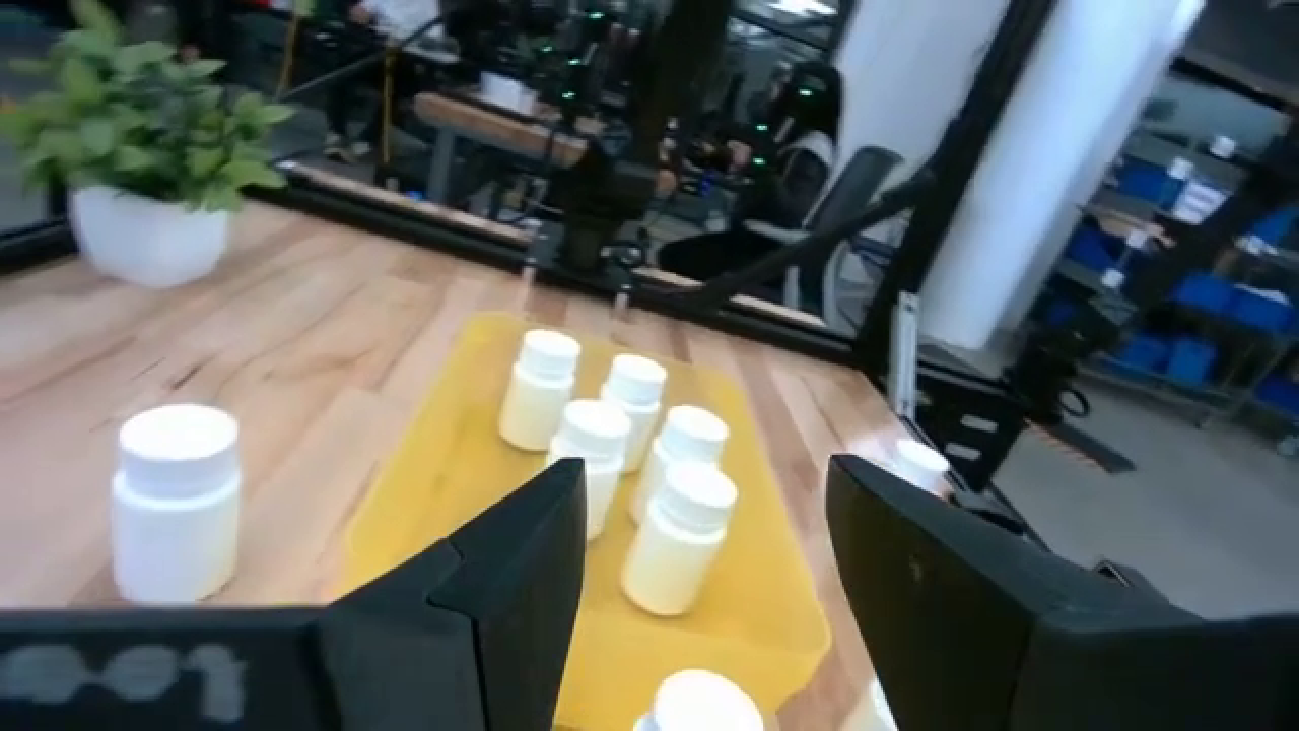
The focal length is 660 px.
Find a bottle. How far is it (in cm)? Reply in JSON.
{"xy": [538, 392], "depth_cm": 40.6}
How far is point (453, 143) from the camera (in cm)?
200.0
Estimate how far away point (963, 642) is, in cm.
6.7
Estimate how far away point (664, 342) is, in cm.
68.5
